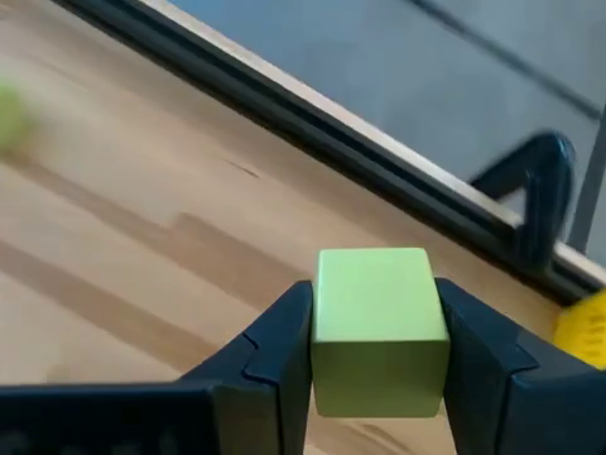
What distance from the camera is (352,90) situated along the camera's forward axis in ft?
4.509

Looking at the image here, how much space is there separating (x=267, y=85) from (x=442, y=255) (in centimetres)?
14.9

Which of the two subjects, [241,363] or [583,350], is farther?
[583,350]

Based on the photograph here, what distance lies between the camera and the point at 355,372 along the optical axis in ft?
0.286

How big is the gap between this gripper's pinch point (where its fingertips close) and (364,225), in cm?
14.8

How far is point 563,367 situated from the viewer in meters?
0.059

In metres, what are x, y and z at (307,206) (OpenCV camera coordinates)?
(0.003, -0.013, 0.249)

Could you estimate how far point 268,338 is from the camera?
73mm

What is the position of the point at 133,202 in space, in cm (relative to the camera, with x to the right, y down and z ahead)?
(-9.2, -1.3, 22.9)

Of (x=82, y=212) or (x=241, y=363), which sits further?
(x=82, y=212)

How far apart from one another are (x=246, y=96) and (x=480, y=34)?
1.713 metres

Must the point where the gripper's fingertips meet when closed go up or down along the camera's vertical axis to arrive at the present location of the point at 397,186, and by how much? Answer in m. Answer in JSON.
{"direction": "up", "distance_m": 0.043}

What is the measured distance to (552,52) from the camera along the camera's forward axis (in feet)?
5.491

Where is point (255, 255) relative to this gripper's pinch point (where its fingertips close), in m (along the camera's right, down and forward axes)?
(-0.044, -0.003, 0.125)

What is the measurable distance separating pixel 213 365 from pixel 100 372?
0.539ft

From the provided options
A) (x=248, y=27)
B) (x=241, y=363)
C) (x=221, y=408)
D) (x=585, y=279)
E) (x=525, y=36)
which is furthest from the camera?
(x=525, y=36)

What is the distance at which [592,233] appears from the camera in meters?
1.392

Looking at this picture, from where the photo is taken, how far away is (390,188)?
243 millimetres

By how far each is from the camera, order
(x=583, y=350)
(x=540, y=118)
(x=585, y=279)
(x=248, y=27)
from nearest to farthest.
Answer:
1. (x=583, y=350)
2. (x=585, y=279)
3. (x=248, y=27)
4. (x=540, y=118)

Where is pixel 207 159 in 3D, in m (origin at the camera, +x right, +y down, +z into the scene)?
(-0.056, -0.040, 0.245)

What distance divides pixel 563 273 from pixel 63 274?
284mm

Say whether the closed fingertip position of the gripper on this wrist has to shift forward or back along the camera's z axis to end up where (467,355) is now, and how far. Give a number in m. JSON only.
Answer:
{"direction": "back", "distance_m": 0.036}

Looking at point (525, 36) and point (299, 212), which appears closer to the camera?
point (299, 212)

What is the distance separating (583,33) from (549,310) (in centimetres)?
210.8

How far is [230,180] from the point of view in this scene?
0.801 ft

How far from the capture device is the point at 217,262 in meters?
0.228

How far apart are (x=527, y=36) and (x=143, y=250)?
197.0cm
